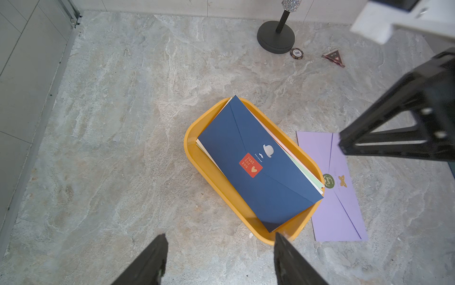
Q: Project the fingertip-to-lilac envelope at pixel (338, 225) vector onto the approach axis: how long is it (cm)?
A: approx. 15.3 centimeters
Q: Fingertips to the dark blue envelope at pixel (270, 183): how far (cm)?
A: approx. 20.4 centimeters
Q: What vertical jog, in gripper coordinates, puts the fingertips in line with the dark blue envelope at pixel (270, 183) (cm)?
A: 9.0 centimeters down
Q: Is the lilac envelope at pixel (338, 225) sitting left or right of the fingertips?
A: right
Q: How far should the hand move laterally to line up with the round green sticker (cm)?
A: 22.9 centimeters right
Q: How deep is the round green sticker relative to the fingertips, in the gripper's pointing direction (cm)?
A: approx. 20.8 centimeters
